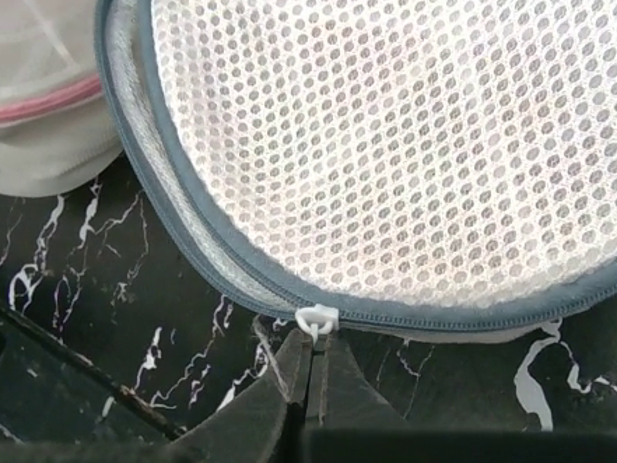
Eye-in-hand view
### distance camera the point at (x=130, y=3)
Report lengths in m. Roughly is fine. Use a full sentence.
The depth of the point at (x=130, y=3) is 0.18 meters.

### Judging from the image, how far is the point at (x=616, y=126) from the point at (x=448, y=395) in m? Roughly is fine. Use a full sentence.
The Euclidean distance from the point at (x=616, y=126) to the point at (x=448, y=395) measures 0.18 meters.

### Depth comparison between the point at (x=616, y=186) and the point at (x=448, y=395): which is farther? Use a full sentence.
Of the point at (x=616, y=186) and the point at (x=448, y=395), the more distant from the viewpoint is the point at (x=448, y=395).

